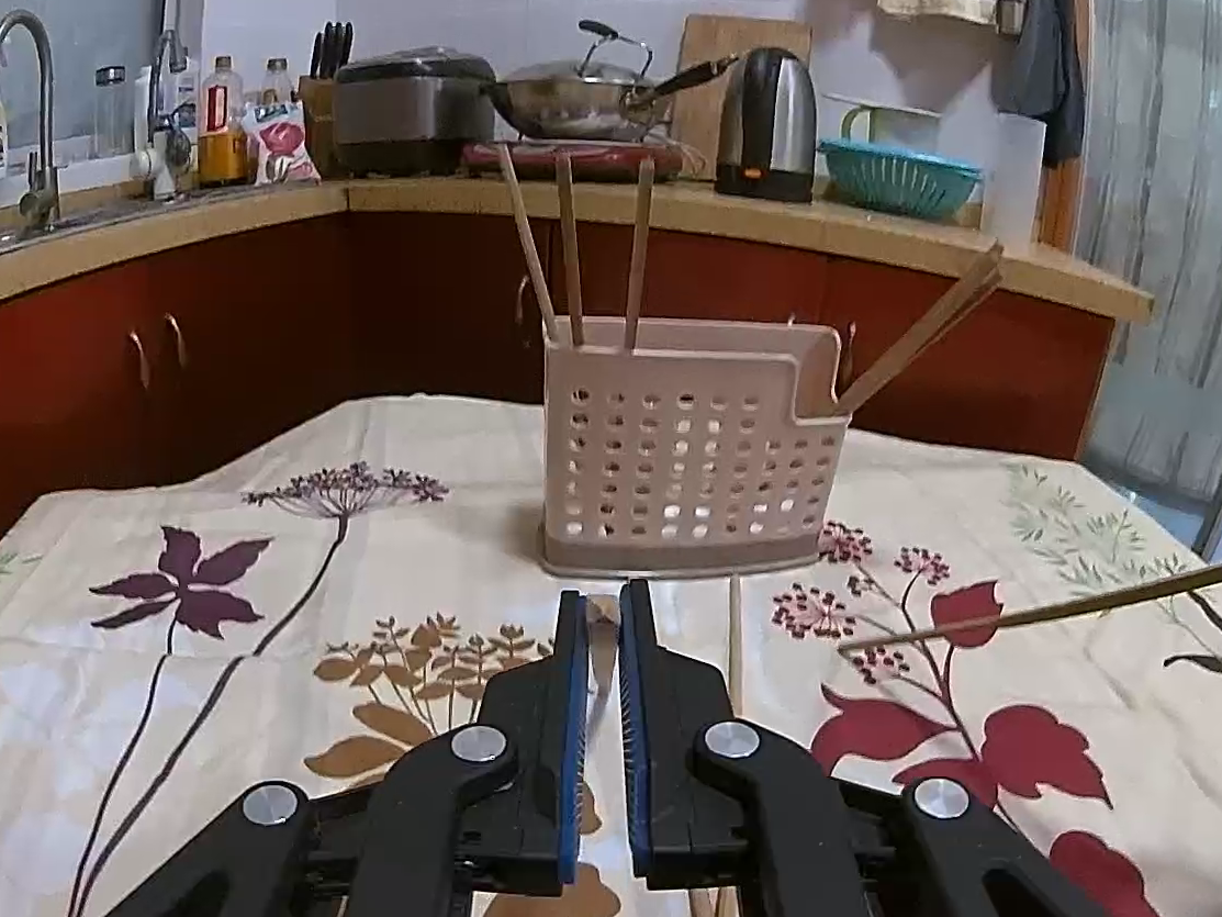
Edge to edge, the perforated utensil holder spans 7 inches.
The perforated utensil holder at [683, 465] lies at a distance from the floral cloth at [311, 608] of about 9 inches.
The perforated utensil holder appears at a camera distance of 15 inches.
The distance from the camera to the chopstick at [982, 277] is 12 inches.
